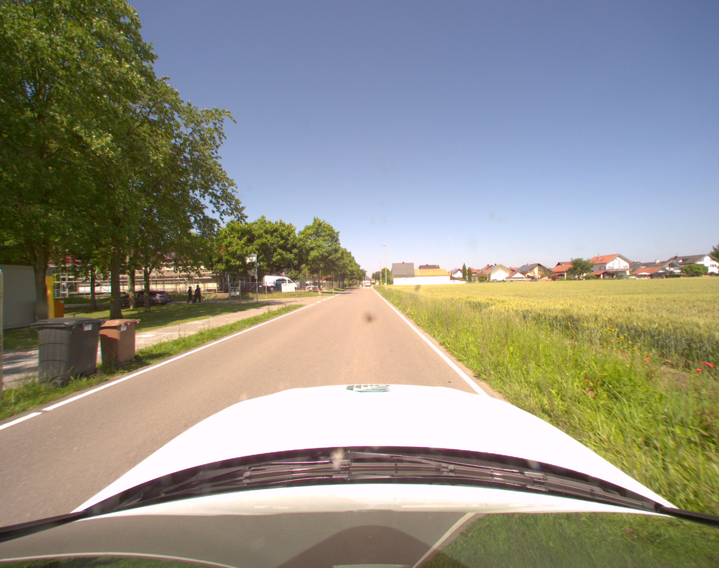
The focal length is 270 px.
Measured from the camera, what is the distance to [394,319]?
11145 mm

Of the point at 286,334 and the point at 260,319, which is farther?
the point at 260,319

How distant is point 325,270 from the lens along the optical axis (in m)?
38.3

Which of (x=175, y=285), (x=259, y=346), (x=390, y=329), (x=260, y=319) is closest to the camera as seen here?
(x=259, y=346)

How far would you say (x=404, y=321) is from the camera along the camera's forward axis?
10.5 metres

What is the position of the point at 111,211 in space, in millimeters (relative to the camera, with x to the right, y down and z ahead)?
(-10269, -2839, 10926)

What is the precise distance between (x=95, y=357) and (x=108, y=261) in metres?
17.8

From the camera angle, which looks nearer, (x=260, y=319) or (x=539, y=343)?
(x=539, y=343)

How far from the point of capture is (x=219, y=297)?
32.7 meters

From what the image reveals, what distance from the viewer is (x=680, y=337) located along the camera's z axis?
168 inches

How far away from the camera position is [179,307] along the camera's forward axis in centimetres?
2206

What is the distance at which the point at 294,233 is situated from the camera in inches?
1339

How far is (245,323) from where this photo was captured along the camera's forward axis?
10.2 m

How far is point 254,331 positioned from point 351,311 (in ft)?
20.8

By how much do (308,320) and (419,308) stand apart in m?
4.57

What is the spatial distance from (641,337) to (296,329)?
27.5 feet

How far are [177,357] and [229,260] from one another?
2845 centimetres

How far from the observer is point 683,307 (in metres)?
8.65

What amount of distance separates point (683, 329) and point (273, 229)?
108 feet

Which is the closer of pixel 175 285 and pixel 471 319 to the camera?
pixel 471 319

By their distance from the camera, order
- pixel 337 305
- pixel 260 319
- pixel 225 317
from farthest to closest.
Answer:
pixel 337 305 → pixel 225 317 → pixel 260 319

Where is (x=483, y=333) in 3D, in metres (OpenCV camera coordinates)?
(2.21, 0.92, 4.98)

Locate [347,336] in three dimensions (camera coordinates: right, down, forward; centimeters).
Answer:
(-50, 154, 776)
